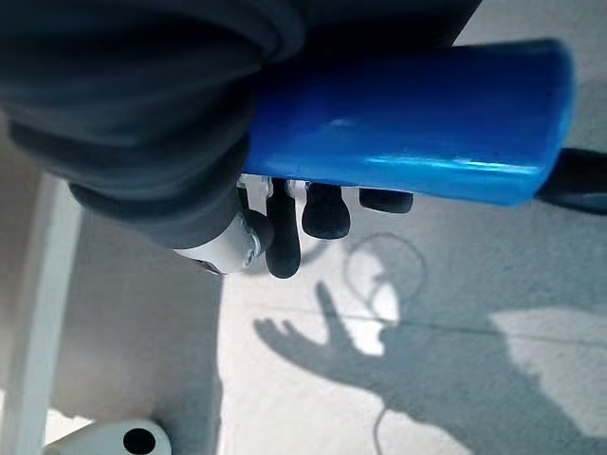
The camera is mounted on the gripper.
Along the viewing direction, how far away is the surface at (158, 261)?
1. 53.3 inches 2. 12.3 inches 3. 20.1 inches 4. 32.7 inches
3
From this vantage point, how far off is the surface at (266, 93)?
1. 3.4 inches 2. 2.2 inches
1
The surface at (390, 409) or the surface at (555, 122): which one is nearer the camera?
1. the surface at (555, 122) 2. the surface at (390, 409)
1
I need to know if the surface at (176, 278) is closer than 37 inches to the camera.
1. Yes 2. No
1
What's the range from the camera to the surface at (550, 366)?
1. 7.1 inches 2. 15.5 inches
2
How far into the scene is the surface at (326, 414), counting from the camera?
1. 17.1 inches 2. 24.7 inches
1
